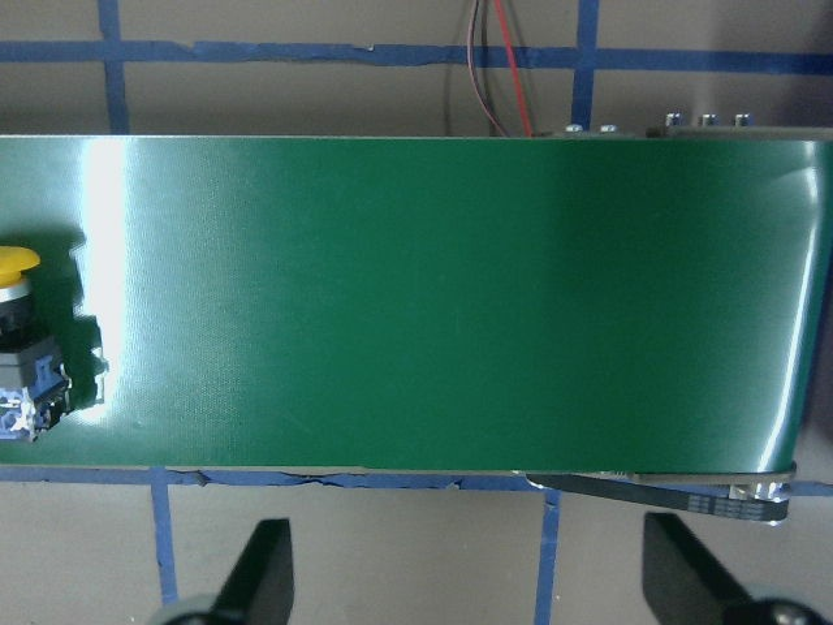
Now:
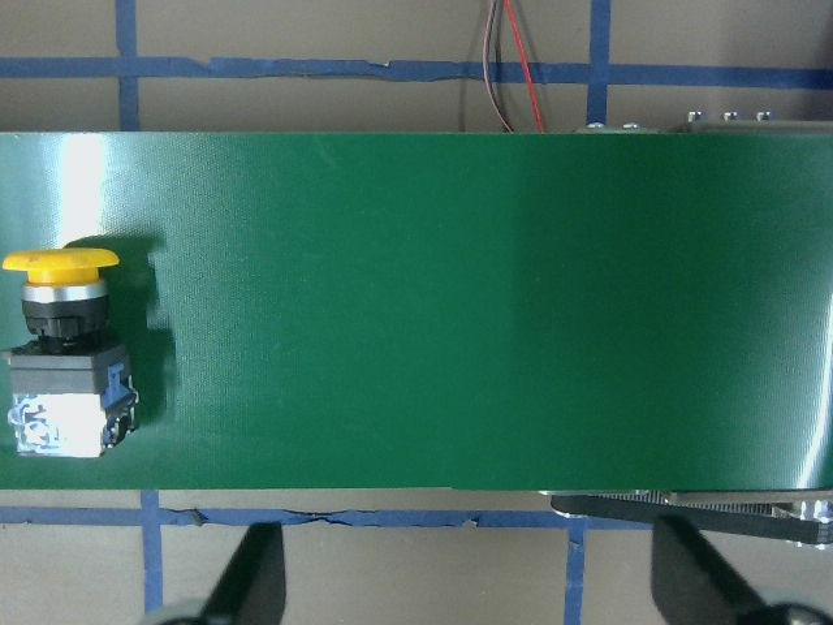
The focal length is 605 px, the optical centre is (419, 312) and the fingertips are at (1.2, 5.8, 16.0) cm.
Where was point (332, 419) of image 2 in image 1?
[315, 405]
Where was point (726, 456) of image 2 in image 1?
[690, 442]
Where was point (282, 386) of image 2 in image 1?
[264, 374]
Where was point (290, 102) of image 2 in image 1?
[277, 87]
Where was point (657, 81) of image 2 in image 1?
[645, 66]
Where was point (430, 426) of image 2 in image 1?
[410, 412]
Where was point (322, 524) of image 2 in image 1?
[315, 485]
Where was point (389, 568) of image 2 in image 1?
[379, 524]
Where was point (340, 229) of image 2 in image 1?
[325, 230]
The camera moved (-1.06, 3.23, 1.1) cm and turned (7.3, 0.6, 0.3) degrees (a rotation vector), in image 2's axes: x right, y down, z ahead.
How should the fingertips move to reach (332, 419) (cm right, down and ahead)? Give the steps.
Match in image 1: (315, 405)
Lens distortion: small
Without the rotation = (315, 405) rotated by (-7.3, -0.6, -0.3) degrees = (306, 487)
Shift in y = 487 − 419 = 68 px
Pixels from centre = 487 − 312 = 175 px
Depth = (focal length × move down − pixels from centre × move ahead) / shift = (605 × 3.23 − 175 × 1.1) / 68 = (1954.15 − 192.5) / 68 = 1761.65 / 68 = 25.9 cm
Right of the camera = (x − centre x) × depth / focal length = (332 − 419) × 25.9 / 605 = -3.7 cm
Down from the camera = (y − centre y) × depth / focal length = (419 − 312) × 25.9 / 605 = 4.6 cm
From the fingertips = (right, down, depth) − fingertips = (-3.7, 4.6, 25.9) − (1.2, 5.8, 16.0) = (-4.9, -1.2, 9.9) cm
Between the fingers? no
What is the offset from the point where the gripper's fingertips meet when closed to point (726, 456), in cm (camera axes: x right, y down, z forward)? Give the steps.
Match in image 1: (690, 442)
Lens distortion: small
Without the rotation = (690, 442) rotated by (-7.3, -0.6, -0.3) degrees = (693, 523)
Shift in y = 523 − 456 = 67 px
Pixels from centre = 523 − 312 = 211 px
Depth = (focal length × move down − pixels from centre × move ahead) / shift = (605 × 3.23 − 211 × 1.1) / 67 = (1954.15 − 232.1) / 67 = 1722.05 / 67 = 25.7 cm
Right of the camera = (x − centre x) × depth / focal length = (726 − 419) × 25.7 / 605 = 13.0 cm
Down from the camera = (y − centre y) × depth / focal length = (456 − 312) × 25.7 / 605 = 6.1 cm
From the fingertips = (right, down, depth) − fingertips = (13.0, 6.1, 25.7) − (1.2, 5.8, 16.0) = (11.8, 0.3, 9.7) cm
Between the fingers? no
